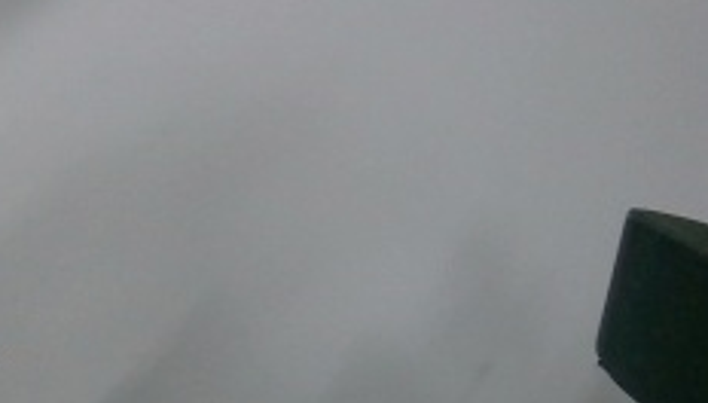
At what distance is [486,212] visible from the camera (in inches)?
5.86

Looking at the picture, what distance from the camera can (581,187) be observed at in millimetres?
154

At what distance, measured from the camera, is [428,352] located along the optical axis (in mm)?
130

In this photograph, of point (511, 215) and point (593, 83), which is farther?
point (593, 83)

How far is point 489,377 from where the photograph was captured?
129mm

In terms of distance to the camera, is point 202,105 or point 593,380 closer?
point 593,380

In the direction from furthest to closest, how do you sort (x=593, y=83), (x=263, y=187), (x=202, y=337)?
(x=593, y=83) > (x=263, y=187) > (x=202, y=337)

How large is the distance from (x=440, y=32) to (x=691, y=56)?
0.196 feet

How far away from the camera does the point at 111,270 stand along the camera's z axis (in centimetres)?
13.4

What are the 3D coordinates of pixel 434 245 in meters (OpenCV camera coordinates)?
(0.016, 0.009, 0.143)

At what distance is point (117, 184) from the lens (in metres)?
0.146

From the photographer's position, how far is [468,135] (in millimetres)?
160

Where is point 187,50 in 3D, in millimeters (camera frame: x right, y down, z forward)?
(-43, -39, 170)

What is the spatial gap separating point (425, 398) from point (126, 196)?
3.03 inches

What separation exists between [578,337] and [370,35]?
89 mm

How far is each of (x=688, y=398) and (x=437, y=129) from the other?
3.41 inches

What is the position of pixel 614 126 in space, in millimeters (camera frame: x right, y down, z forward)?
(59, -17, 164)

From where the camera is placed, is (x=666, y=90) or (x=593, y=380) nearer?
(x=593, y=380)

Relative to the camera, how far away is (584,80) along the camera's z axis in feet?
0.563

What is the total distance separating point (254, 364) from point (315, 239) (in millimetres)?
31

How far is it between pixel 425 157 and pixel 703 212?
0.192 ft

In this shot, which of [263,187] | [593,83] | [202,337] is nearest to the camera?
[202,337]

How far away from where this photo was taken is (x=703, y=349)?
0.085 m
